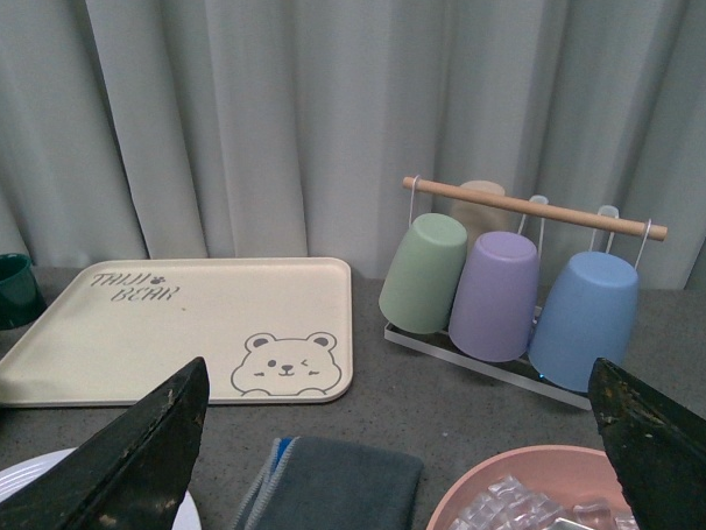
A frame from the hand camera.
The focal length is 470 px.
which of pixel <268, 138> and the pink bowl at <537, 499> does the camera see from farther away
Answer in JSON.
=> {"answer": "pixel <268, 138>"}
